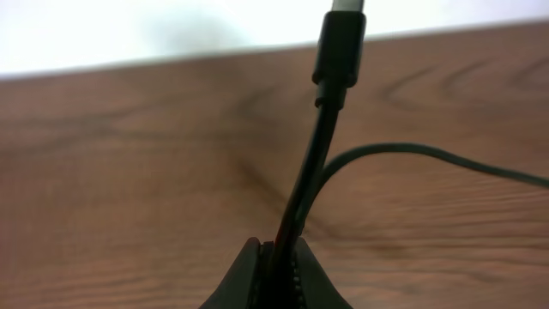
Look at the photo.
Input: Work out how far the spot at pixel x=415, y=146 is from the camera's viewpoint.
Output: By my estimate, the spot at pixel x=415, y=146 is 365 millimeters from the camera.
Input: Work out how far the spot at pixel x=435, y=266 is from the camera's viewpoint.
Output: By my estimate, the spot at pixel x=435, y=266 is 312 millimeters from the camera.
Input: Work out how far the spot at pixel x=107, y=263 is from the camera's viewpoint.
Output: By my estimate, the spot at pixel x=107, y=263 is 315 millimeters from the camera.
